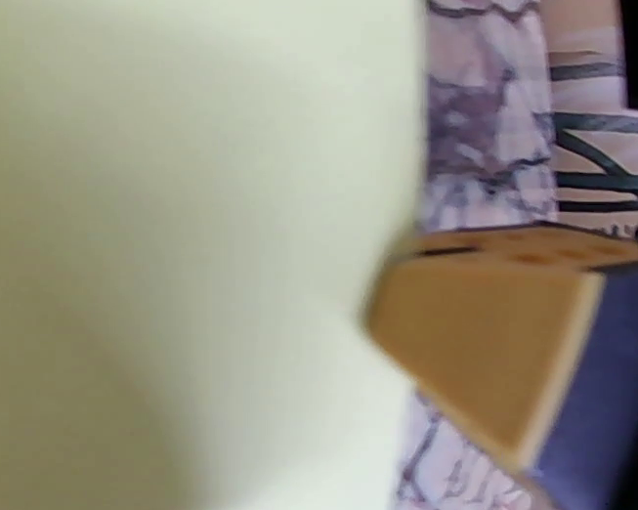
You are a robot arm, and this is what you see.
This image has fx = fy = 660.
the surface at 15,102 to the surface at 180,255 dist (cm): 3.5
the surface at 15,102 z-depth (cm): 8.4
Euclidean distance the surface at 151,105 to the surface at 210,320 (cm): 3.7
